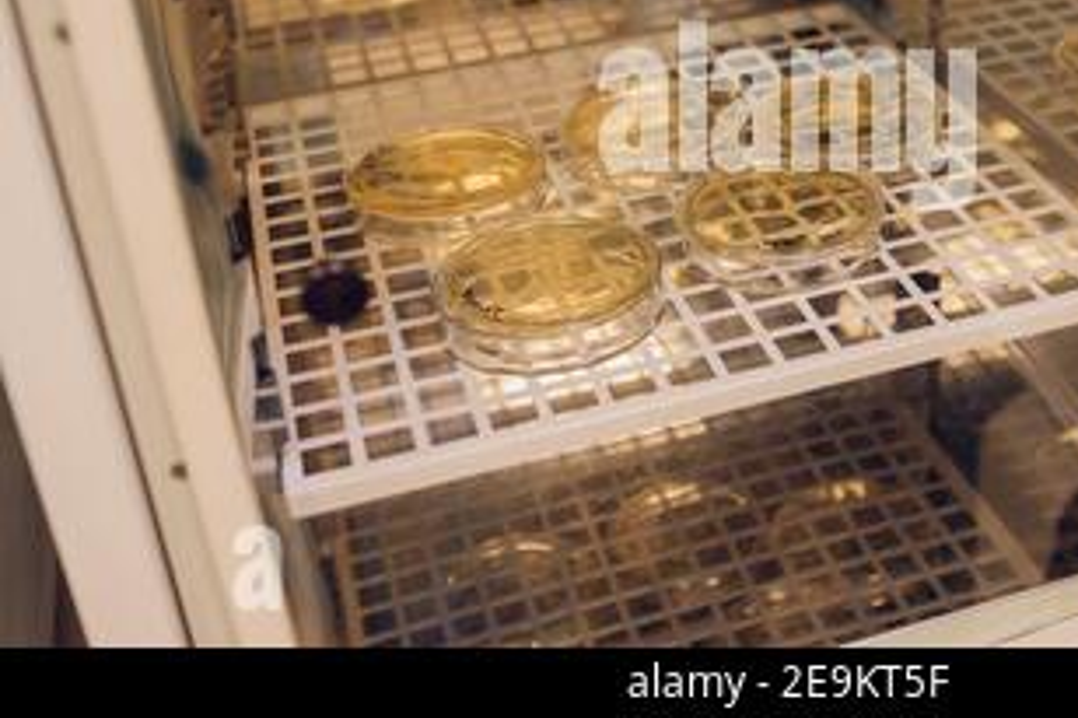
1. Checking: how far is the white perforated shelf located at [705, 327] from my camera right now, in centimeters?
96.2 centimeters
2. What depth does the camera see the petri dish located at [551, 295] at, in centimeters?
97.5 centimeters
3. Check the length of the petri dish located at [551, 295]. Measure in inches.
3.6 inches
